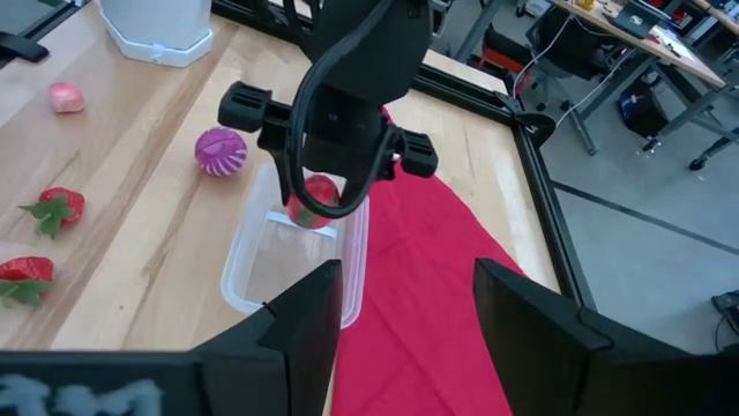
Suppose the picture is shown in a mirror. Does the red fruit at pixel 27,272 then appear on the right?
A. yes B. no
A. yes

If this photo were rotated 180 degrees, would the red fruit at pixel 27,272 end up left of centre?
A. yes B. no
B. no

